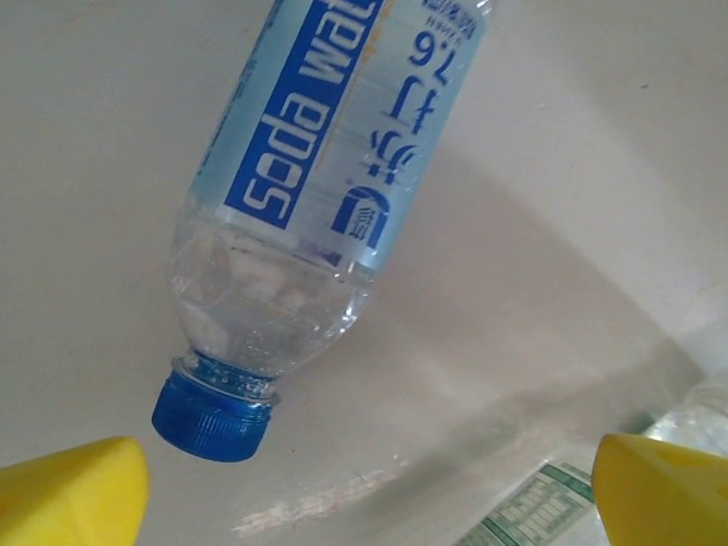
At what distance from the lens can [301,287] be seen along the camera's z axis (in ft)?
0.400

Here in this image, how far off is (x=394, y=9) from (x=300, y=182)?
0.049 metres

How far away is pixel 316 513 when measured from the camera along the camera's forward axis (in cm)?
17.6

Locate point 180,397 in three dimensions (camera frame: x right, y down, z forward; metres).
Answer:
(-0.050, 0.034, 0.133)

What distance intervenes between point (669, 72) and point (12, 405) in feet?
0.883

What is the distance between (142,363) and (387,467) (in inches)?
3.69

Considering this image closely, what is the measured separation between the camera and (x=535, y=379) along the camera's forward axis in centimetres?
18.5

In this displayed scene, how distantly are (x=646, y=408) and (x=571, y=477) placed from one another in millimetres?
55

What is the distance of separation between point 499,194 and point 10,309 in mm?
176

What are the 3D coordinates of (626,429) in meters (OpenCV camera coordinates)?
(0.101, 0.060, 0.189)

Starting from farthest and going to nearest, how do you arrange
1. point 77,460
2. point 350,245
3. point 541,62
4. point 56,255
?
point 541,62 → point 56,255 → point 350,245 → point 77,460

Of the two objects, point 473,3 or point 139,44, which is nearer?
point 473,3

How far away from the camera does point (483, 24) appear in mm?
134

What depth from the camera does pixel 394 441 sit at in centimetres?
17.9

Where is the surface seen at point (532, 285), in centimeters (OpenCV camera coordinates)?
(6.3, 0.4, 18.6)

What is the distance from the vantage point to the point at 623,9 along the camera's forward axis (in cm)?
19.1

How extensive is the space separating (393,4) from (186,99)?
86 mm

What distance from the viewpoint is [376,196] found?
0.123 meters

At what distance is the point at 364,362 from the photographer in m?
0.178

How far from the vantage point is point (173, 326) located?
0.171m

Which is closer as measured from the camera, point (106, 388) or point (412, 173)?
point (412, 173)

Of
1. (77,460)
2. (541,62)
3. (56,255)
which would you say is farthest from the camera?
(541,62)

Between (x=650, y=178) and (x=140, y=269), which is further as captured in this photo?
(x=650, y=178)
